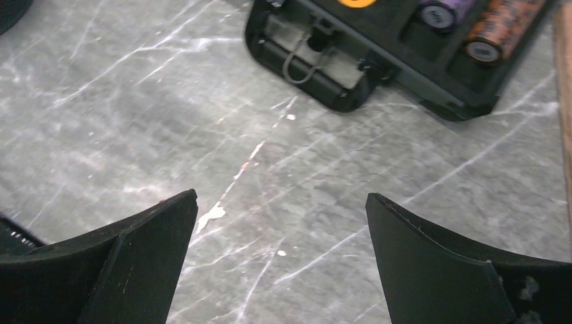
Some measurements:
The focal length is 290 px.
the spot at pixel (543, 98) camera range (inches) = 12.4
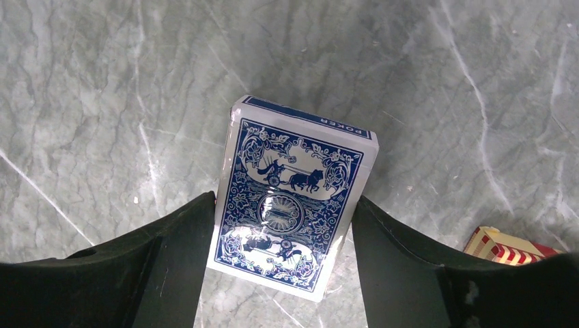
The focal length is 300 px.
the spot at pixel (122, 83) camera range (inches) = 5.8
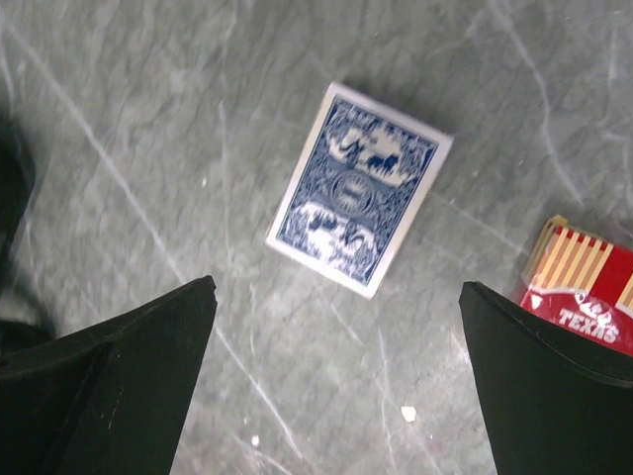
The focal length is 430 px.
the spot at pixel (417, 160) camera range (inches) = 7.9
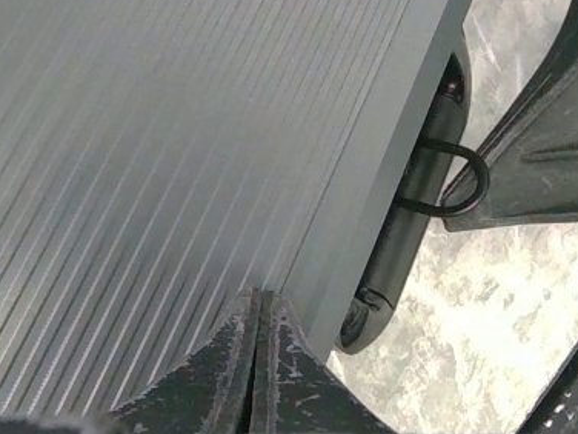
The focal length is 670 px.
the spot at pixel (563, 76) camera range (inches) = 8.6
